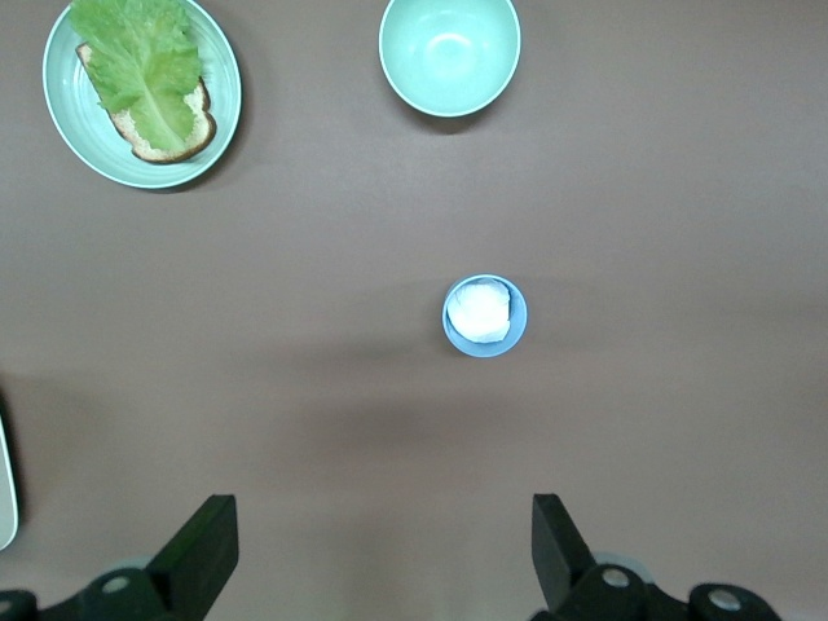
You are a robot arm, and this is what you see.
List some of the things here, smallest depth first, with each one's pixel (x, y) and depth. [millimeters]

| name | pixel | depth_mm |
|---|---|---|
| green lettuce leaf | [145, 61] | 492 |
| mint green bowl | [441, 57] | 516 |
| small blue cup | [519, 316] | 517 |
| bread slice | [198, 100] | 517 |
| mint green plate | [71, 98] | 518 |
| white lump | [479, 311] | 544 |

